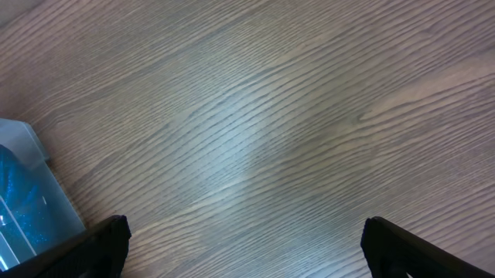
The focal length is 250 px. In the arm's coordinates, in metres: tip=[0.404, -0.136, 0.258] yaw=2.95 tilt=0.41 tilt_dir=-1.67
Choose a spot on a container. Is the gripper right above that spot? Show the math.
Container: pixel (32, 201)
Going straight down, the gripper lands at: (253, 158)
Gap right in the image ≈ -0.290 m
Gap up in the image ≈ -0.056 m
Image right, in the arm's axes = (cos(yaw), sin(yaw)) = (cos(2.95), sin(2.95)) = (-0.982, 0.190)
Image up, in the arm's axes = (-sin(yaw), cos(yaw)) = (-0.190, -0.982)
Move = gap right × image right + gap up × image up = -0.290 × (-0.982, 0.190) + (-0.056) × (-0.190, -0.982) = (0.295, 0.000) m
Goal = tip + move = (0.404, -0.136) + (0.295, 0.000) = (0.699, -0.136) m
Distance to move = √(0.295² + 0.000²) = 0.295 m
Lined up (within 0.02 m)? 0.295 ≥ 0.02, so no
